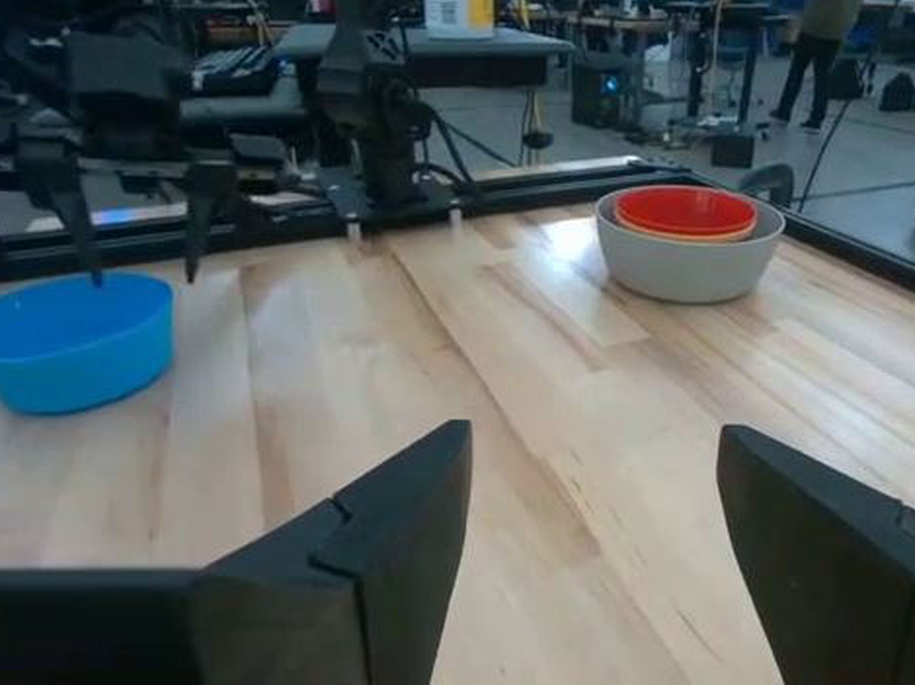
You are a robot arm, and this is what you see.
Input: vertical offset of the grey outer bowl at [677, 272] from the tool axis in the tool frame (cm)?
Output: down by 7.1 cm
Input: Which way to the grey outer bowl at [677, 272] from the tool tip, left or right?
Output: right
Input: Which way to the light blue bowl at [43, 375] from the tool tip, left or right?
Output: left
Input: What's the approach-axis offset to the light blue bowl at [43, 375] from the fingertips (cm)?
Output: 22.9 cm
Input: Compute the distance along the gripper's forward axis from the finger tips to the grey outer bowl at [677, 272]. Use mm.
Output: 390 mm
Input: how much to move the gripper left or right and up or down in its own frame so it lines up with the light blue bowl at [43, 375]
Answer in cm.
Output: left by 29.6 cm, then down by 8.9 cm
